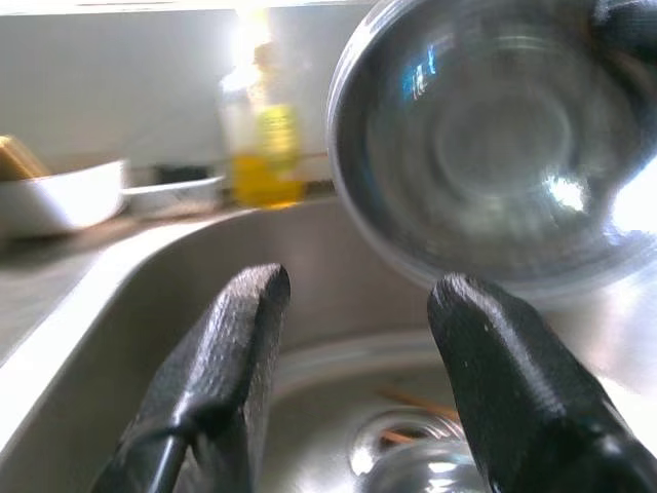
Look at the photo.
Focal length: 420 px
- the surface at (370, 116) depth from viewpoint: 8 in.
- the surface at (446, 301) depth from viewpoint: 4 in.
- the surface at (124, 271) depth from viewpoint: 11 in.
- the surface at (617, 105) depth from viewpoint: 7 in.
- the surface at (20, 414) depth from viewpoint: 7 in.
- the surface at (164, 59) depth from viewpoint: 16 in.
